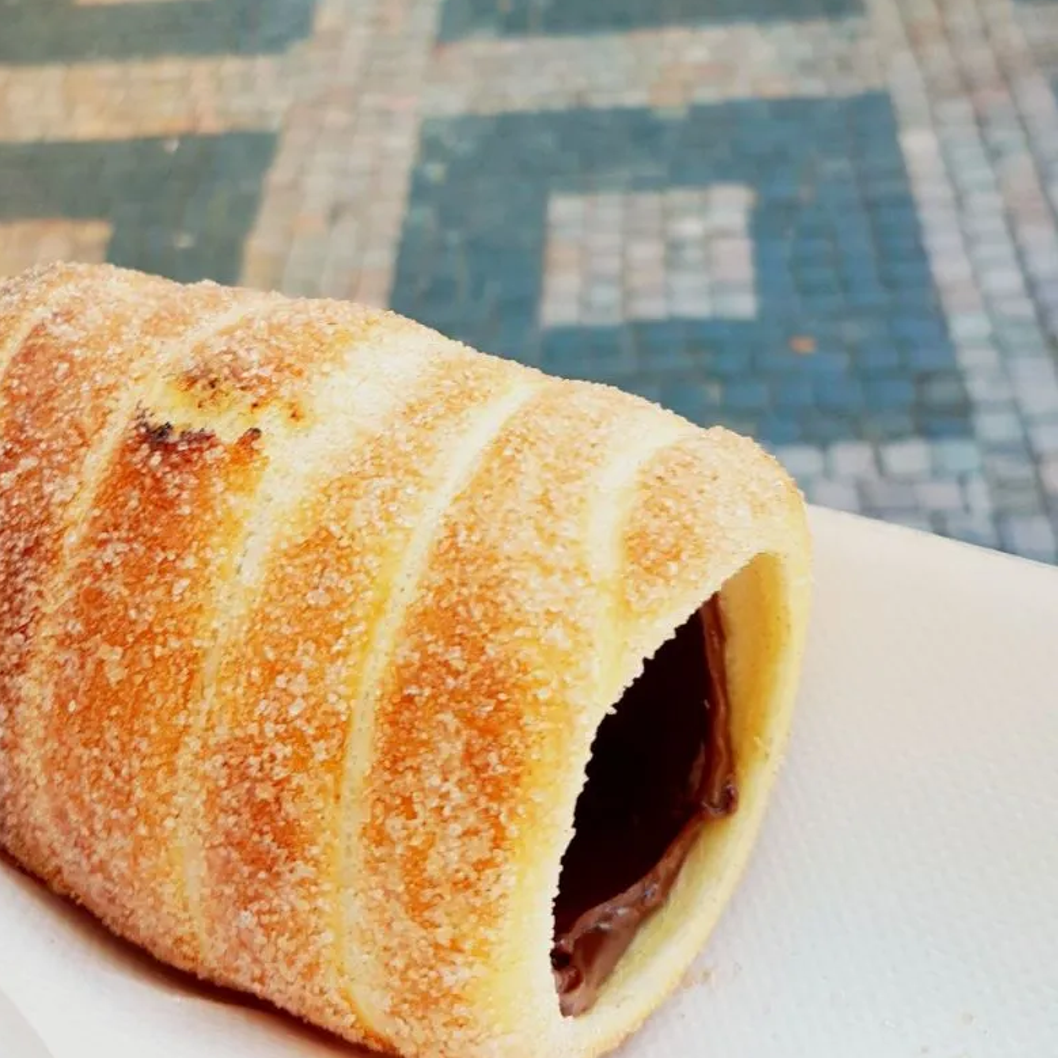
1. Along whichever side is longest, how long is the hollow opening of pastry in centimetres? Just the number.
4.7
